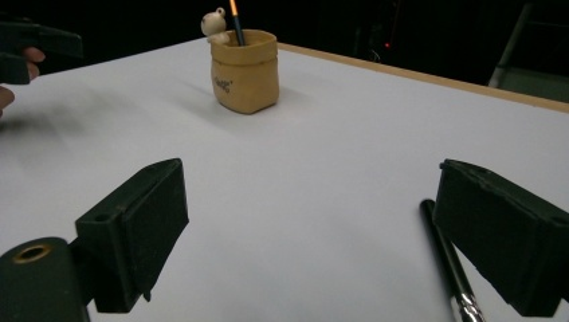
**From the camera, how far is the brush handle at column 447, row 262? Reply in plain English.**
The camera is separated from the brush handle at column 447, row 262 by 6.3in.

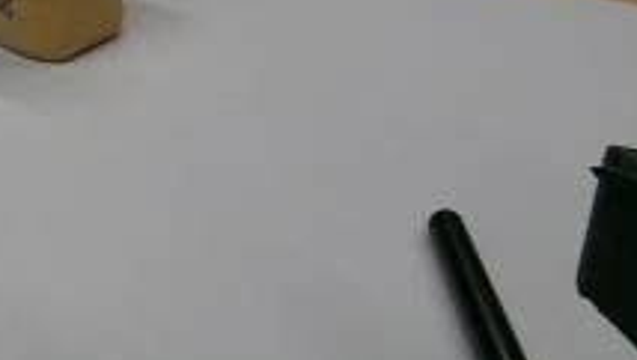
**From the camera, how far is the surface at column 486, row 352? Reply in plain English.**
The camera is separated from the surface at column 486, row 352 by 7.4in.

